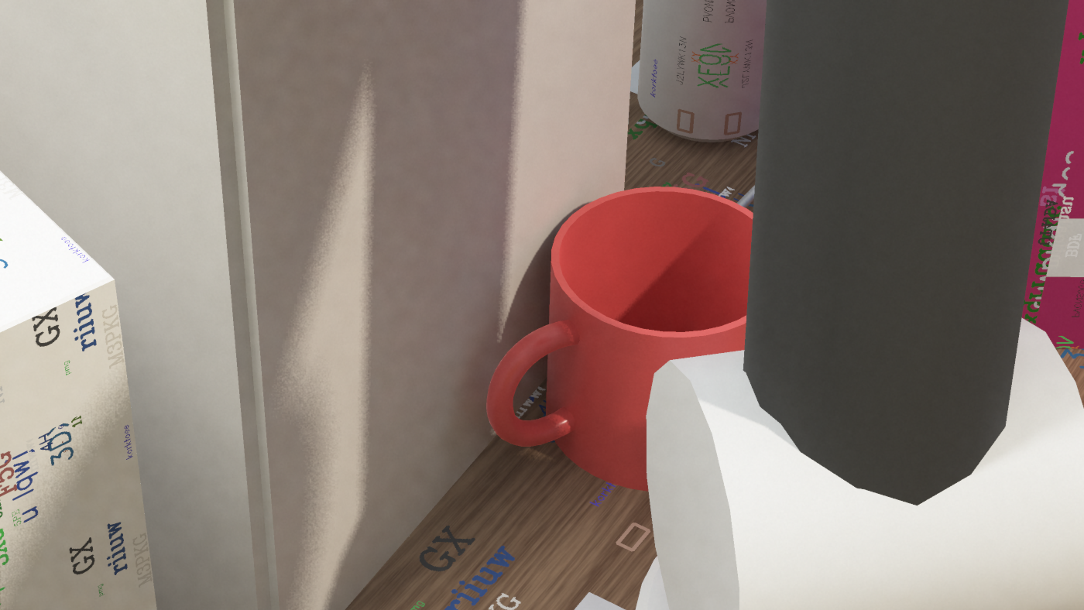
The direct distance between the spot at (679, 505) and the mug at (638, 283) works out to 19.3 cm.
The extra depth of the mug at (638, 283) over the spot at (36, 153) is 22.9 cm.
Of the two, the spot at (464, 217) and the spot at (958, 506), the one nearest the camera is the spot at (958, 506).
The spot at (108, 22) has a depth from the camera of 63.6 cm.
